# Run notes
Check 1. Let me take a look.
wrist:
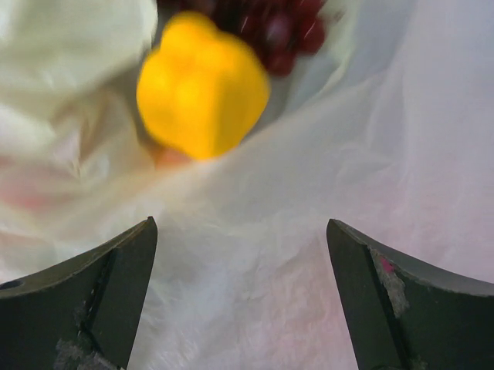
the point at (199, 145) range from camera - 17.1 cm.
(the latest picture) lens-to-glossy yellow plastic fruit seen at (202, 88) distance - 14.7 cm.
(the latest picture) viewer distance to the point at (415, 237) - 24.1 cm.
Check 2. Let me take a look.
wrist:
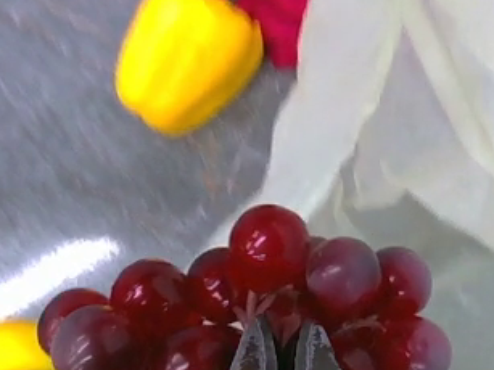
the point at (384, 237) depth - 41.4 cm.
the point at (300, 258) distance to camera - 15.3 cm.
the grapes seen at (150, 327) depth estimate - 15.1 cm.
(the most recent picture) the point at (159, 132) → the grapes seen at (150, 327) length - 30.2 cm.
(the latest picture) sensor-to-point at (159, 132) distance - 44.4 cm.
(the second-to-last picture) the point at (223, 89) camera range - 15.2 cm.
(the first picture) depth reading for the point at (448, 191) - 24.3 cm.
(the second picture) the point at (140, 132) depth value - 44.5 cm.
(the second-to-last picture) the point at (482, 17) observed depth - 23.1 cm.
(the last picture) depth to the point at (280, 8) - 43.1 cm.
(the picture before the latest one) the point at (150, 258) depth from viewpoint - 13.8 cm.
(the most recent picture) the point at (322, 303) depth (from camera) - 15.1 cm.
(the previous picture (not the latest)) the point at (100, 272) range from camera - 9.1 cm.
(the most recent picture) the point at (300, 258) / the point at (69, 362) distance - 5.8 cm.
